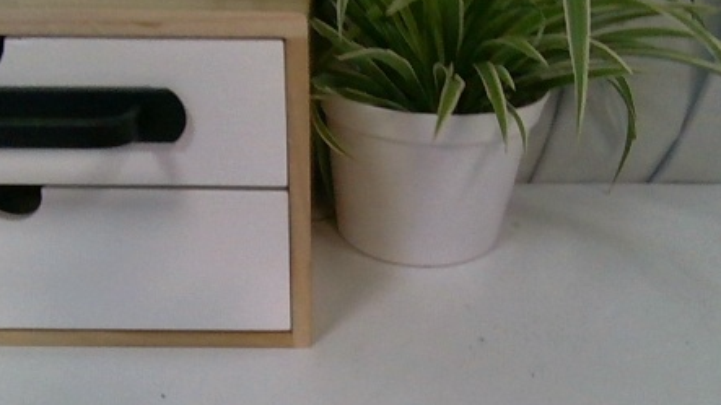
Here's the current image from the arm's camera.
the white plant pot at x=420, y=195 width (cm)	14.2
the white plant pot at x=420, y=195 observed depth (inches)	18.9
